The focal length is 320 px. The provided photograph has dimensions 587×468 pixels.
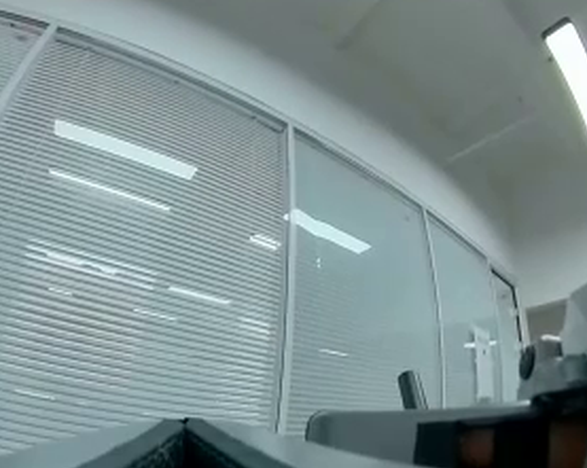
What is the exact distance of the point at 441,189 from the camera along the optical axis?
8.220 ft

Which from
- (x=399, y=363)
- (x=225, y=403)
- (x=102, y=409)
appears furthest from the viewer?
(x=399, y=363)

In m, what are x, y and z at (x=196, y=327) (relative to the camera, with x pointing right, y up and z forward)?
(-0.269, -0.268, 0.858)

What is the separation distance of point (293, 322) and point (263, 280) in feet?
0.581

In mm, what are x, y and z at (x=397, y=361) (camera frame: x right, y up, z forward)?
(483, -548, 1411)

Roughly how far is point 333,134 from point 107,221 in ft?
4.231

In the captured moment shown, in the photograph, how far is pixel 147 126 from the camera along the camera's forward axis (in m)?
1.012

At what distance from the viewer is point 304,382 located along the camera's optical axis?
1032 mm

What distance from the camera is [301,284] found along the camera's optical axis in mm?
1179

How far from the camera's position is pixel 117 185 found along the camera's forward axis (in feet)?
2.814

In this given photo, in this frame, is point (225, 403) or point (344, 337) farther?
point (344, 337)

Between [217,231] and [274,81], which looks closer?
[217,231]

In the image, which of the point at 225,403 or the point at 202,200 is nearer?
the point at 225,403

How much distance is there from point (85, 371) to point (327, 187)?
123.3 cm

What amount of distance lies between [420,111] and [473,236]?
3.852ft

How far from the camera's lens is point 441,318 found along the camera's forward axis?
5.938 feet

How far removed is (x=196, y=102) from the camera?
3.954ft

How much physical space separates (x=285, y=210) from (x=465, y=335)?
150.5 cm

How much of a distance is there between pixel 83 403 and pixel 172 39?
146.9 centimetres

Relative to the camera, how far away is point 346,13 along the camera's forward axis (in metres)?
2.214

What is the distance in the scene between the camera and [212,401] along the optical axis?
809mm

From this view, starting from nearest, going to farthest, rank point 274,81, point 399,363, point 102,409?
point 102,409 < point 399,363 < point 274,81

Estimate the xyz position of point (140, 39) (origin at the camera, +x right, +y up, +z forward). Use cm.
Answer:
(-57.5, 84.4, 114.3)
